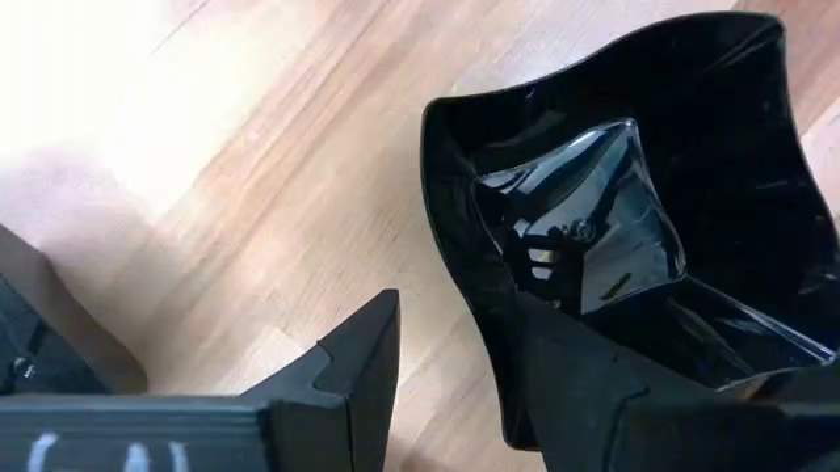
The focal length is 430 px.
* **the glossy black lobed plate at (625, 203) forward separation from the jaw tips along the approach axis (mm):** 23
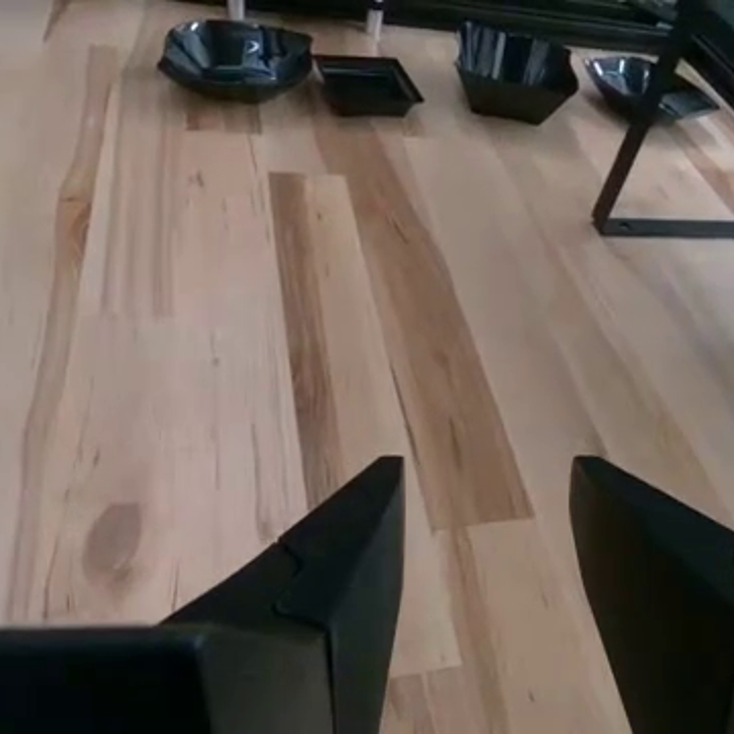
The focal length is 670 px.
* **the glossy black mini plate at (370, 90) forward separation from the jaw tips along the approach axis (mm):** 386
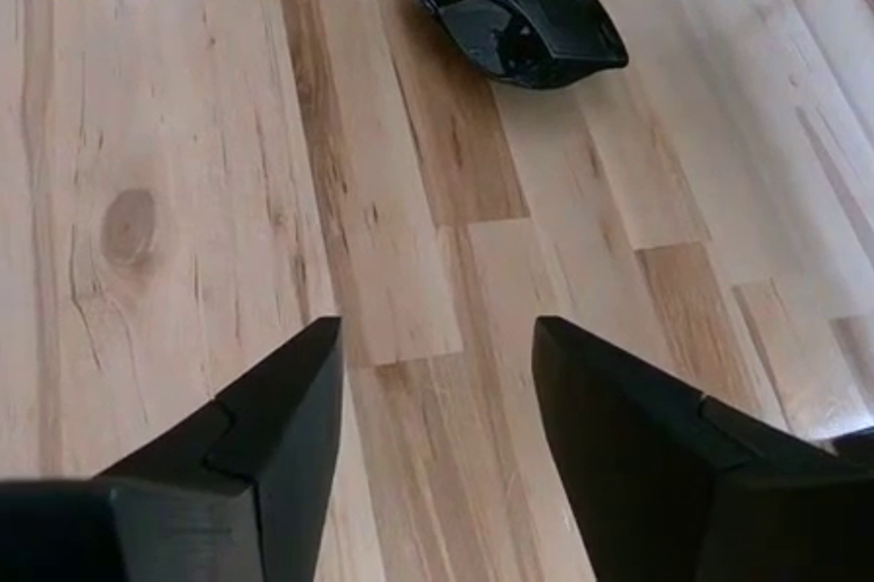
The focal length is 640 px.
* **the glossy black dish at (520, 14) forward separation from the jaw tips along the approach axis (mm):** 206
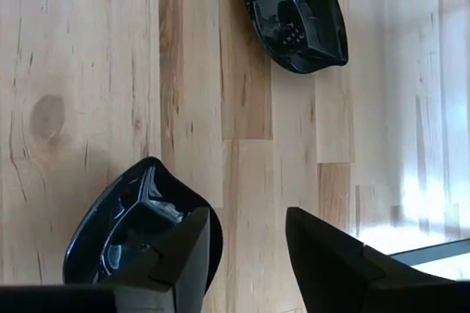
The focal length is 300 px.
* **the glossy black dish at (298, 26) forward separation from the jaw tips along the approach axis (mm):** 147
